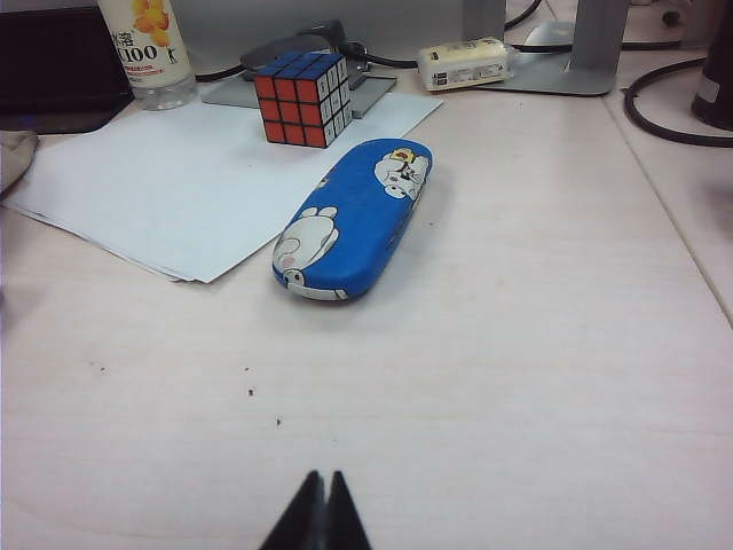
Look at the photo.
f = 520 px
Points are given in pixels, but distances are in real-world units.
**Question:** Now find how far the point at (x=151, y=322) is from the point at (x=70, y=118).
**Answer:** about 0.370 m

**Question:** how far away is the point at (x=549, y=157) from the point at (x=308, y=384)
**Answer:** about 0.253 m

**Question:** Depth to the point at (x=75, y=463), please.
**Answer:** about 0.220 m

